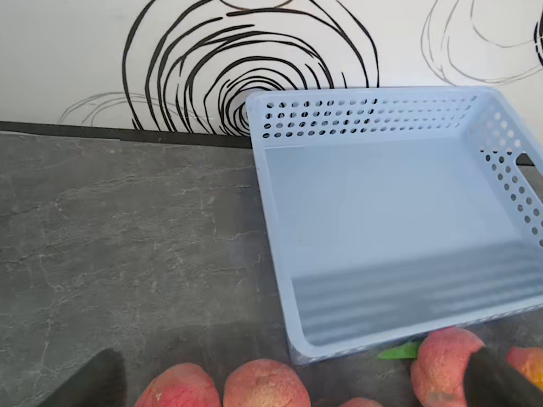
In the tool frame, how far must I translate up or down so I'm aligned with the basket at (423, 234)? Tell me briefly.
Move the gripper 17.7 cm down.
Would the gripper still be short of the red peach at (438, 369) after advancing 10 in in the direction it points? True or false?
false
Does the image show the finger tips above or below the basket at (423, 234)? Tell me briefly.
In the image, the finger tips are below the basket at (423, 234).
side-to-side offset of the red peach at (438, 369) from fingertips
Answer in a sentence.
For the fingers to line up with the red peach at (438, 369), the hand should shift 11.6 cm to the right.
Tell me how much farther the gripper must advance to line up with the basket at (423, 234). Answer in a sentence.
For the fingertips to be even with the basket at (423, 234), the arm must advance 27.6 cm.
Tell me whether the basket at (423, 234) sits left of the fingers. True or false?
false
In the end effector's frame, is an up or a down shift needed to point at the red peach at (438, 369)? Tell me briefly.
Shift down.
